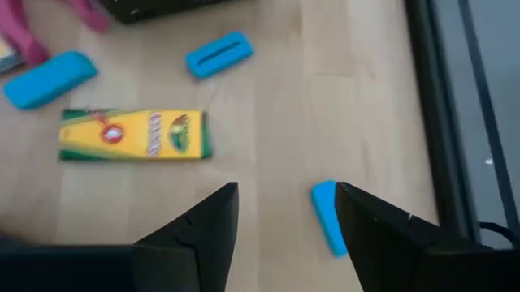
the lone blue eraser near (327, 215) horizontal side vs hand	right
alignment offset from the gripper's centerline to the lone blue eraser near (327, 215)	1.6 inches right / 2.7 inches down
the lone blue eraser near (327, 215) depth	8.2 inches
